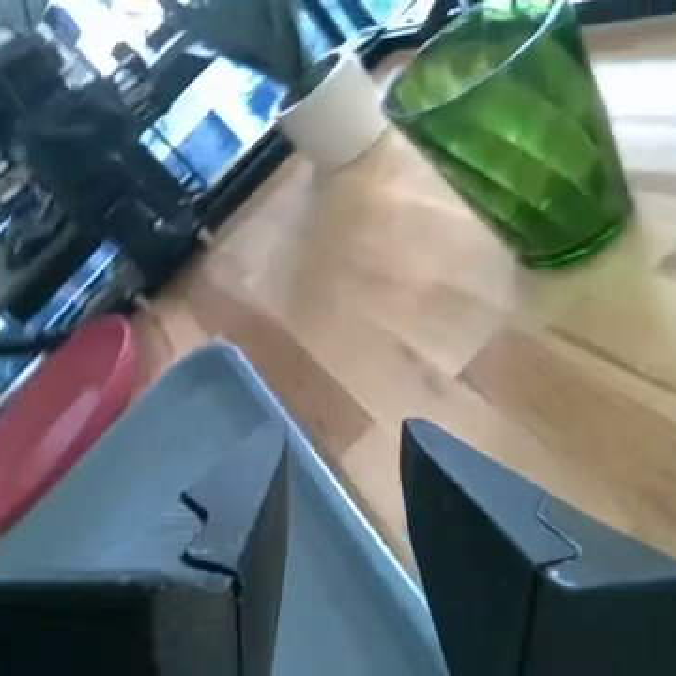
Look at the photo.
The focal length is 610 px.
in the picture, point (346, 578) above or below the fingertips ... below
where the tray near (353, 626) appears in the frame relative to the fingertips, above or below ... below
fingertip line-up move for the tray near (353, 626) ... right: 1 centimetre, then down: 15 centimetres
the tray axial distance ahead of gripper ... 10 centimetres
